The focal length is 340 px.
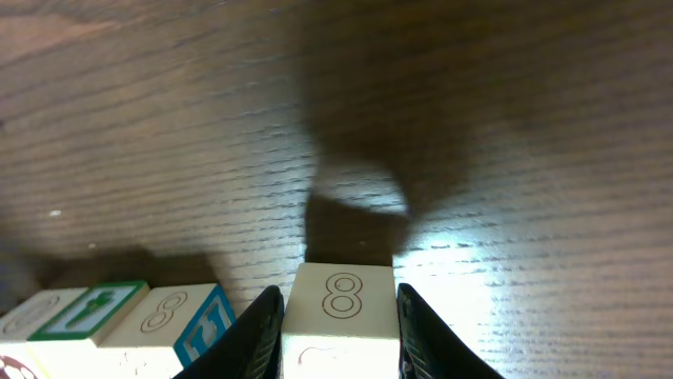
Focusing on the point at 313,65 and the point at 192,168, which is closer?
the point at 313,65

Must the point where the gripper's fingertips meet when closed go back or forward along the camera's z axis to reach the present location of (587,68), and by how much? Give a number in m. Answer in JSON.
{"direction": "back", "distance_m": 0.018}

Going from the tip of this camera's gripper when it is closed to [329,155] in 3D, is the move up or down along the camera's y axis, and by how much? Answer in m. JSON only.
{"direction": "up", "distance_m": 0.044}

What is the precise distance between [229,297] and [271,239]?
0.111 feet

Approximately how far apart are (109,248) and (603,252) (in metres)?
0.166

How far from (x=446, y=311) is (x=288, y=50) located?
94mm

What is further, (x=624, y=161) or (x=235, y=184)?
(x=235, y=184)

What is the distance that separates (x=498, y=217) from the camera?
0.314 ft

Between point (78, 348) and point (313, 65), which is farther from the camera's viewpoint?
point (78, 348)

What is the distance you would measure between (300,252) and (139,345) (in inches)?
2.23

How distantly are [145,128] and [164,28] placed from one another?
0.031 meters

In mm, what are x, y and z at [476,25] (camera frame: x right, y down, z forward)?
(33, -37, 78)

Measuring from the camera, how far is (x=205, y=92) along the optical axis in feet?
0.320

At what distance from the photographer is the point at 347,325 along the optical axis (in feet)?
0.269

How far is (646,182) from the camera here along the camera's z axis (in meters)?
0.085

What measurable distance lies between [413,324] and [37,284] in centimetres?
16.6

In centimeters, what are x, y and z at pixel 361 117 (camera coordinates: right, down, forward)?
(0.7, -1.9, 9.2)

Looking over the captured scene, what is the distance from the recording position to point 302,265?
109 mm

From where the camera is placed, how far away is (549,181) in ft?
0.292

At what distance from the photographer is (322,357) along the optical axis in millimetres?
80

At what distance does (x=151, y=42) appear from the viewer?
3.72 inches

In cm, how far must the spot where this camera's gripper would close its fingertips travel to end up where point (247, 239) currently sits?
4.0

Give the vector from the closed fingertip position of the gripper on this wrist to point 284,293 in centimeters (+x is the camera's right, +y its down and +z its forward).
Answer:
(-1.7, 0.3, 2.8)

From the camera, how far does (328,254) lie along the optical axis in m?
0.112

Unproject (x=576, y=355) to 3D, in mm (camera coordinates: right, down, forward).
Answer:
(79, 54, 109)

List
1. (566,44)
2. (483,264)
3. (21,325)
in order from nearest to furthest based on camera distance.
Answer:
(566,44) → (483,264) → (21,325)

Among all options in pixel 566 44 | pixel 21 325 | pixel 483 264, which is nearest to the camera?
pixel 566 44
